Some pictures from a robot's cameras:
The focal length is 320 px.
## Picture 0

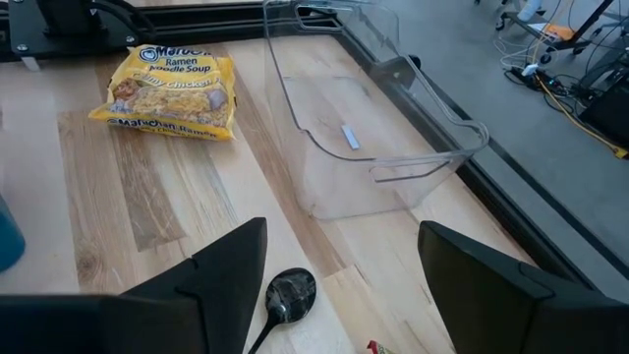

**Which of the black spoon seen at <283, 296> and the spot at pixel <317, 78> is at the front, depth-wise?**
The black spoon seen at <283, 296>.

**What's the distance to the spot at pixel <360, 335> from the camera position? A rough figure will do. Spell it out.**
Two hundred sixty-two millimetres.

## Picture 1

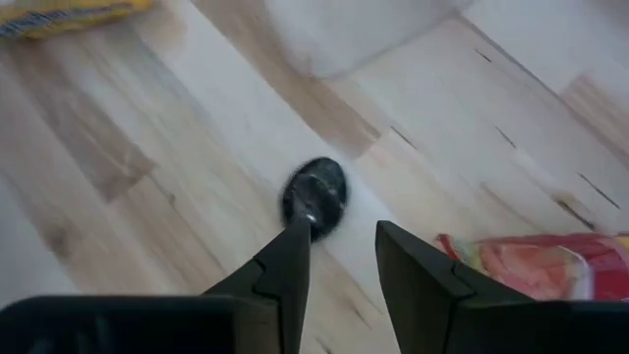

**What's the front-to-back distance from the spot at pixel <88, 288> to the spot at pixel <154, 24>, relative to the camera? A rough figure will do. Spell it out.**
Thirty-five millimetres.

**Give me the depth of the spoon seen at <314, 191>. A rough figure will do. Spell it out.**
One hundred ninety millimetres.

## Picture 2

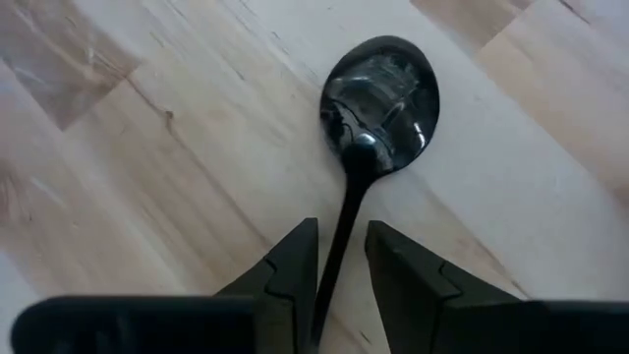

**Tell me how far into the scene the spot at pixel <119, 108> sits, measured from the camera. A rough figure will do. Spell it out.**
One hundred twenty-two millimetres.

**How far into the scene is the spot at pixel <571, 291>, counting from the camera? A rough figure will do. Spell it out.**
One hundred four millimetres.

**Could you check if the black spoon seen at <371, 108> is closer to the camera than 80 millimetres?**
Nope.

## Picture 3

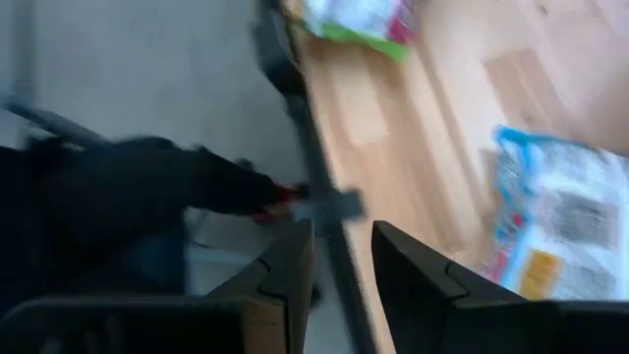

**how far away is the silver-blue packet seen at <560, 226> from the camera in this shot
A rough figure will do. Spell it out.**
One hundred seventy-six millimetres.

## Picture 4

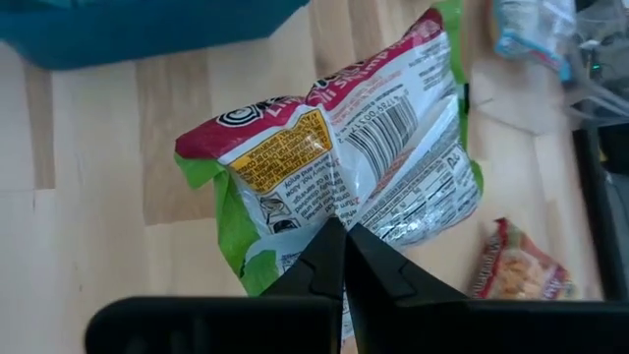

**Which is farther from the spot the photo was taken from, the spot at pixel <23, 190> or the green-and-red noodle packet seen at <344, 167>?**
The spot at pixel <23, 190>.

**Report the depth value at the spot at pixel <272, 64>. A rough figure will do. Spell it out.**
Two hundred fifty-three millimetres.

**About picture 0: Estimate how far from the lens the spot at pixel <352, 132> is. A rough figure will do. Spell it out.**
Four hundred ten millimetres.

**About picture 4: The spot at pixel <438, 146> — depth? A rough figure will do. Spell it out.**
One hundred twenty-seven millimetres.

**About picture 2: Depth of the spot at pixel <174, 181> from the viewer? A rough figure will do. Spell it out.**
One hundred seventeen millimetres.

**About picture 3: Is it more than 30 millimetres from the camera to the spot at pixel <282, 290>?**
Yep.

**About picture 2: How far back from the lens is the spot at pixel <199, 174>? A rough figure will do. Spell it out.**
One hundred seventeen millimetres.

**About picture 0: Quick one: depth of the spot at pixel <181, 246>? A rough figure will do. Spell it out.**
Two hundred seventy-eight millimetres.

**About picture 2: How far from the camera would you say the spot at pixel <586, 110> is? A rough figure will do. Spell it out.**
One hundred ten millimetres.

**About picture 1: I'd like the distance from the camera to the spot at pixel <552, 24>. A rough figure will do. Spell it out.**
Two hundred thirteen millimetres.

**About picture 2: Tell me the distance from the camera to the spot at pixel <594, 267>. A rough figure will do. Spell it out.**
One hundred five millimetres.

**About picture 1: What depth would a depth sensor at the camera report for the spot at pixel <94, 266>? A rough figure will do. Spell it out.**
One hundred ninety-seven millimetres.

